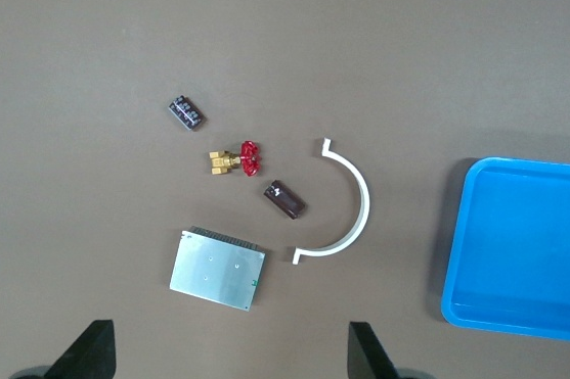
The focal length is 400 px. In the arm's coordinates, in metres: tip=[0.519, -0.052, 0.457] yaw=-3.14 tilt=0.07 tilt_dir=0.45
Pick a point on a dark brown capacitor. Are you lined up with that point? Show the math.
Dark brown capacitor: at (278, 193)
Spot straight below the gripper: (268, 199)
Offset right in the image ≈ 0.016 m
Offset up in the image ≈ 0.009 m
Image right, in the arm's axes = (cos(yaw), sin(yaw)) = (cos(-3.14), sin(-3.14)) = (-1.000, -0.002)
Image up, in the arm's axes = (-sin(yaw), cos(yaw)) = (0.002, -1.000)
Move = offset right · image right + offset up · image up = 0.016 · (-1.000, -0.002) + 0.009 · (0.002, -1.000) = (-0.016, -0.009) m
New position = tip + move = (0.519, -0.052) + (-0.016, -0.009) = (0.503, -0.061) m
Length of the move = √((-0.016)² + (-0.009)²) = 0.018 m
Lined up (within 0.02 m)? 0.018 < 0.02, so yes
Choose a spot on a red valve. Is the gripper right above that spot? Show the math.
Red valve: at (249, 155)
Spot straight below the gripper: (268, 199)
Offset right in the image ≈ -0.026 m
Offset up in the image ≈ 0.067 m
Image right, in the arm's axes = (cos(yaw), sin(yaw)) = (cos(-3.14), sin(-3.14)) = (-1.000, -0.002)
Image up, in the arm's axes = (-sin(yaw), cos(yaw)) = (0.002, -1.000)
Move = offset right · image right + offset up · image up = -0.026 · (-1.000, -0.002) + 0.067 · (0.002, -1.000) = (0.026, -0.067) m
New position = tip + move = (0.519, -0.052) + (0.026, -0.067) = (0.545, -0.119) m
Length of the move = √(0.026² + (-0.067)²) = 0.072 m
Lined up (within 0.02 m)? 0.072 ≥ 0.02, so no
